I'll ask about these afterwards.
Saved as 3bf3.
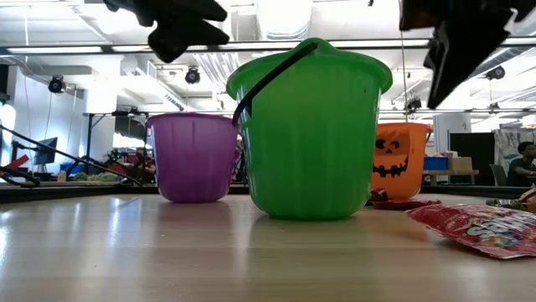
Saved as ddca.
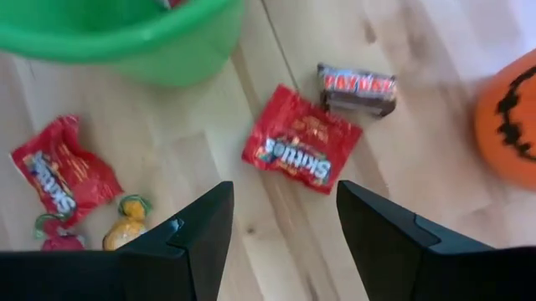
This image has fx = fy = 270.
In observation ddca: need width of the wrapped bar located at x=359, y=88 About 3 cm.
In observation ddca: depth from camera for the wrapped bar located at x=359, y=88 About 22 cm.
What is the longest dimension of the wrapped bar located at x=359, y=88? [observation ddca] About 6 cm.
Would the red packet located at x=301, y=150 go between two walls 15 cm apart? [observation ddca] Yes.
